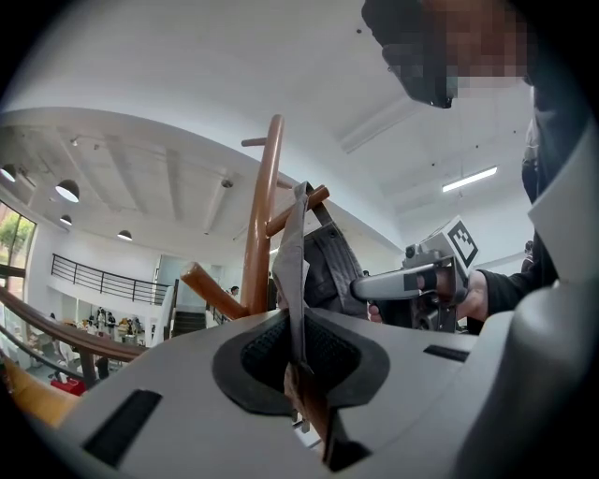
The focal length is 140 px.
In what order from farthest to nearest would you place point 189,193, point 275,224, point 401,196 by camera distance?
point 189,193
point 401,196
point 275,224

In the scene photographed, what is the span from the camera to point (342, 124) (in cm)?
175.3

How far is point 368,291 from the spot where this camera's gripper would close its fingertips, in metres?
0.07

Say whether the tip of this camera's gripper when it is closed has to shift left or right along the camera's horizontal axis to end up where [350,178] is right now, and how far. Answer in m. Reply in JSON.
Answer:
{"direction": "right", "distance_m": 0.777}

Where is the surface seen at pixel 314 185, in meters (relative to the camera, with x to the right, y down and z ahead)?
(0.146, -0.497, 1.251)

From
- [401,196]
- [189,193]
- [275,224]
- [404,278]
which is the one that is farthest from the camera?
[189,193]

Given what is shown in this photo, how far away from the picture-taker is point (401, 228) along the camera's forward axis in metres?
3.51

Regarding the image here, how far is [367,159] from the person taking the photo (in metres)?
2.27

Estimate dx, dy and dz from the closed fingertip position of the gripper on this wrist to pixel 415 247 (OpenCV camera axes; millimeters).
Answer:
(168, -41, 68)

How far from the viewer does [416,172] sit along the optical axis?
231.8 centimetres

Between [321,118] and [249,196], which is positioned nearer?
[321,118]

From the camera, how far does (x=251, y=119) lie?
102.4cm

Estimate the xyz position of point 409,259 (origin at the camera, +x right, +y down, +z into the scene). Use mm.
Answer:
(171, 31, 183)

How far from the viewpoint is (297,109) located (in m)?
1.54

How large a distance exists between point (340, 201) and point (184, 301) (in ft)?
24.26

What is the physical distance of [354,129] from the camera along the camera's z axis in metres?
1.77

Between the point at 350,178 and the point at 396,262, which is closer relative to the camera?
the point at 350,178

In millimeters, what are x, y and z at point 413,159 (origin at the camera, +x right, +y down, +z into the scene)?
(2218, -1546, 2060)

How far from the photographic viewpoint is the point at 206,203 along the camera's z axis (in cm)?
383.4

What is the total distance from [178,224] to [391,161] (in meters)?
7.33

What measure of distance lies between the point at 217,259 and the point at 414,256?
22.863 feet

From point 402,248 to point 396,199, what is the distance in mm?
1262

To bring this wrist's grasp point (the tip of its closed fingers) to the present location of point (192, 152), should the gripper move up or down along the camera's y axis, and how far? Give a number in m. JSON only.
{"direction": "up", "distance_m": 0.661}

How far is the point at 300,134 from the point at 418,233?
3780 mm

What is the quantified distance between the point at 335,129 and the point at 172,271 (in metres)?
7.69

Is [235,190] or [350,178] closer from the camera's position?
[350,178]

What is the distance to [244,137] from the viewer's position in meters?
0.90
